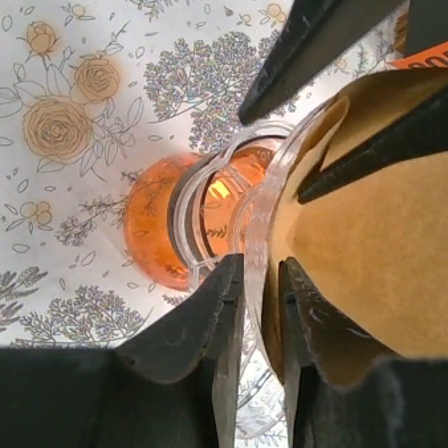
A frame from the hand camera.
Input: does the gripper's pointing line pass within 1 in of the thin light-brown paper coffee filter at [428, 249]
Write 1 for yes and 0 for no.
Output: 0
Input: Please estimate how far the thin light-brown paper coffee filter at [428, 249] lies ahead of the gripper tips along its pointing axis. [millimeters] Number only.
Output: 23
